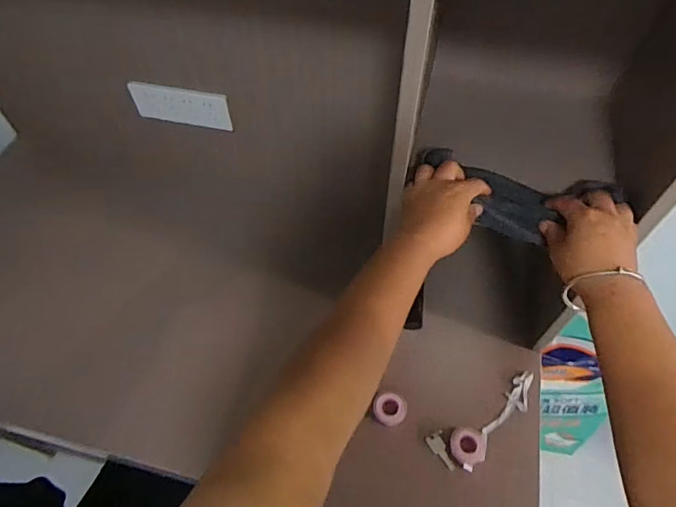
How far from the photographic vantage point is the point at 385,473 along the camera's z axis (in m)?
0.679

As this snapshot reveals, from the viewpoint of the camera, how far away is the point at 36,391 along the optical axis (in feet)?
2.905

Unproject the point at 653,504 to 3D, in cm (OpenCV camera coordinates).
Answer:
(21.6, 17.1, 31.6)

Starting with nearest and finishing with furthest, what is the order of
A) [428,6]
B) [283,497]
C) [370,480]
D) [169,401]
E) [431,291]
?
[283,497] < [428,6] < [370,480] < [431,291] < [169,401]

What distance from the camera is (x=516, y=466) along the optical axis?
66.4 centimetres

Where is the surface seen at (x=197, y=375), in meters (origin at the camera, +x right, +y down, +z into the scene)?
(-0.300, 0.260, 0.987)

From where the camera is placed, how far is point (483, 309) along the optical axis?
85.3 centimetres

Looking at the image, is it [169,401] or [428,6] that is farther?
[169,401]

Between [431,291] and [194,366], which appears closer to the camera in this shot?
[431,291]

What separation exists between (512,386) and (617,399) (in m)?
0.378

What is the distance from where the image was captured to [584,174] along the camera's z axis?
0.580 metres

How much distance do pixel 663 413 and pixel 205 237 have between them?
0.853 meters

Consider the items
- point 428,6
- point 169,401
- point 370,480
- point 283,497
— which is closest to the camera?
point 283,497

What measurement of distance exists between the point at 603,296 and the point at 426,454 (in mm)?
390

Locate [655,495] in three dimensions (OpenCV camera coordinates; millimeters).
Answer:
(217, 166, 317)

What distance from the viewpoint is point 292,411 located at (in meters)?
0.342

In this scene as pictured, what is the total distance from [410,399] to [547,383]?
0.659 m

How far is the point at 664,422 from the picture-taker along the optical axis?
329 mm

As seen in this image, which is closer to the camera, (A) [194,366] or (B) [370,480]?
(B) [370,480]

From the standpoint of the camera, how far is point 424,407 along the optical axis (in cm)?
70.3

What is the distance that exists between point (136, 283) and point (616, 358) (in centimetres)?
83.8

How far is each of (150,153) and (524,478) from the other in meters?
0.893

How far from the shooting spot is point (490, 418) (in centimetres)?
70.2
